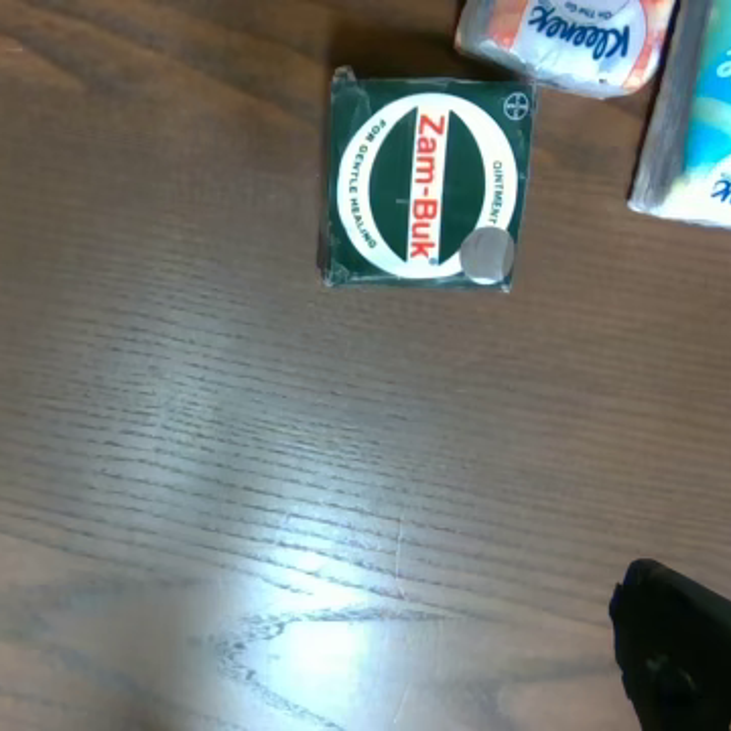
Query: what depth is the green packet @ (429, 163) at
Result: 20.0 centimeters.
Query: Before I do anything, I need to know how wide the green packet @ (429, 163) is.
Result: 5.9 centimeters.
